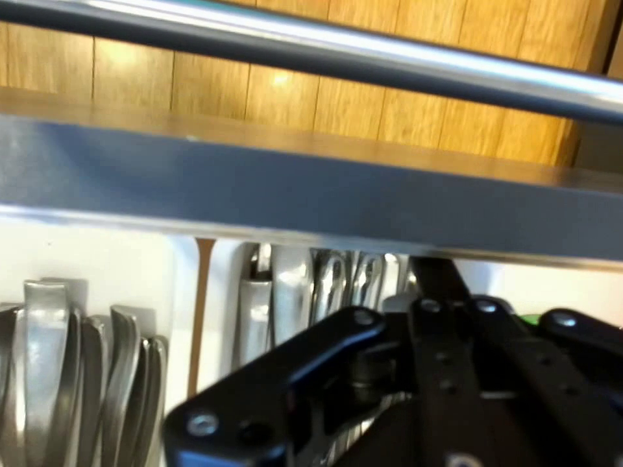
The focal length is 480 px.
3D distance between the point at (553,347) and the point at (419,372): 3 cm
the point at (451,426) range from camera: 7 cm
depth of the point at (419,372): 9 cm
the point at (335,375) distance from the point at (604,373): 6 cm
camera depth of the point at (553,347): 10 cm
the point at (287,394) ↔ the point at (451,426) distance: 3 cm
